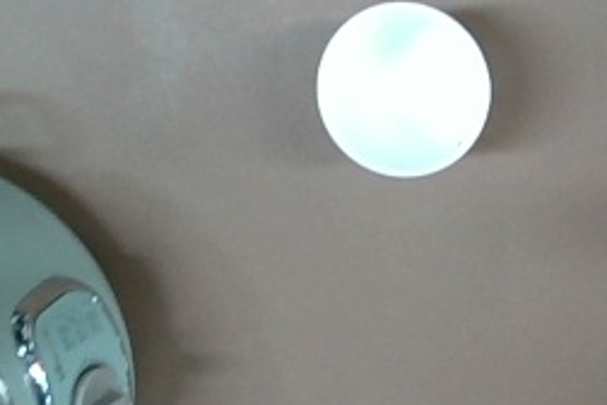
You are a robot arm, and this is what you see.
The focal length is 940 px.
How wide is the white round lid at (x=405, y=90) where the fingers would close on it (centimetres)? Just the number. 7.6
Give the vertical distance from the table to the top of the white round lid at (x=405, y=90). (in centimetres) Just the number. 8.1
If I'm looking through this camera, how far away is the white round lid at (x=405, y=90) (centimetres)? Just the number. 42.1
